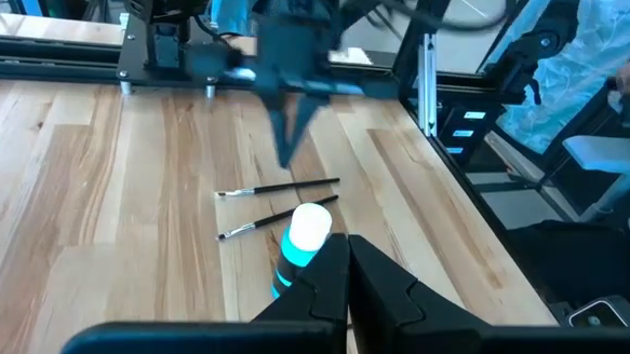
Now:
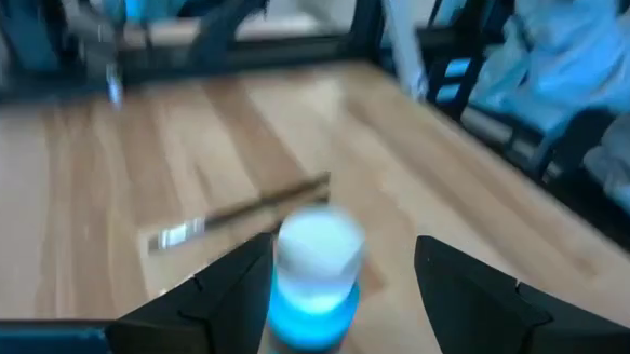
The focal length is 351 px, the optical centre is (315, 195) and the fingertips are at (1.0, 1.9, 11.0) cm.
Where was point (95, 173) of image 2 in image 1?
[192, 150]
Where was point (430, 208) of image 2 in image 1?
[403, 221]
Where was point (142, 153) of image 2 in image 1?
[222, 141]
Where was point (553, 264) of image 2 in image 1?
[473, 274]
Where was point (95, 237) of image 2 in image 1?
[190, 191]
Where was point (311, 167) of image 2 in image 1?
[330, 173]
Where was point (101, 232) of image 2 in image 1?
[194, 189]
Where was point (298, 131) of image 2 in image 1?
[329, 145]
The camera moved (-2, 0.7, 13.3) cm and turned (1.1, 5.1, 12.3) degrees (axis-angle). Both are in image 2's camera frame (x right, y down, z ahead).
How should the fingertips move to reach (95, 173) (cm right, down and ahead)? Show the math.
Match in image 1: (192, 150)
Lens distortion: small
With the camera's turn undone = (192, 150) rotated by (-1.1, -5.1, -12.3) degrees = (150, 187)
Parallax in x = 150 - 95 = 55 px
Pixels from centre = 150 - 315 = -165 px
Depth = (focal length × move right - pixels from centre × move ahead) / parallax = (351 × (-2) - (-165) × 13.3) / 55 = (-702 - (-2194.5)) / 55 = 1492.5 / 55 = 27.1 cm
Right of the camera ≈ -17.2 cm
Down from the camera ≈ -1.8 cm
From the fingertips = (right, down, depth) - fingertips = (-17.2, -1.8, 27.1) - (1.0, 1.9, 11.0) = (-18.2, -3.7, 16.1) cm
Would the fingertips close on that exact spot? no
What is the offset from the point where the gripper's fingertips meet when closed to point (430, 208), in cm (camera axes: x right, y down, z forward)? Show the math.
Match in image 1: (403, 221)
Lens distortion: small
With the camera's turn undone = (403, 221) rotated by (-1.1, -5.1, -12.3) degrees = (375, 211)
Parallax in x = 375 - 430 = -55 px
Pixels from centre = 375 - 315 = 60 px
Depth = (focal length × move right - pixels from centre × move ahead) / parallax = (351 × (-2) - 60 × 13.3) / (-55) = (-702 - 798) / (-55) = -1500 / (-55) = 27.3 cm
Right of the camera = (x - centre x) × depth / focal length = (430 - 315) × 27.3 / 351 = 8.9 cm
Down from the camera = (y - centre y) × depth / focal length = (208 - 195) × 27.3 / 351 = 1.0 cm
From the fingertips = (right, down, depth) - fingertips = (8.9, 1.0, 27.3) - (1.0, 1.9, 11.0) = (7.9, -0.9, 16.3) cm
Would the fingertips close on that exact spot? no
